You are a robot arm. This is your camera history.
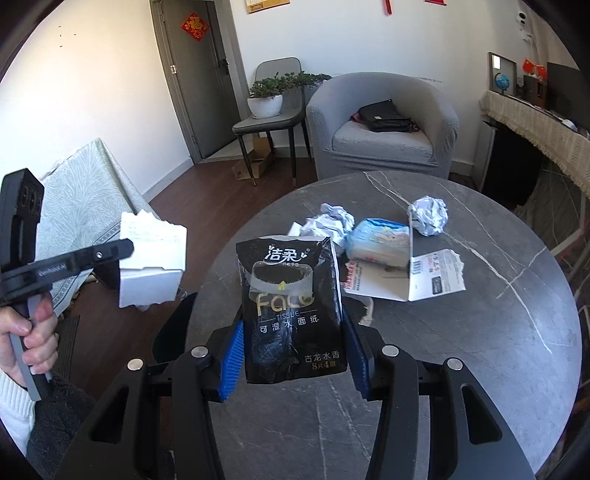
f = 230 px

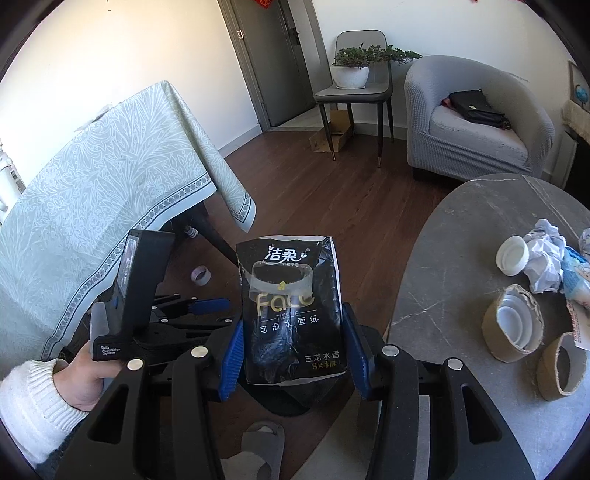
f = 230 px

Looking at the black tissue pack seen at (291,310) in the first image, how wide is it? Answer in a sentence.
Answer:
To grasp the black tissue pack seen at (291,310) in the first image, the gripper must open about 47mm.
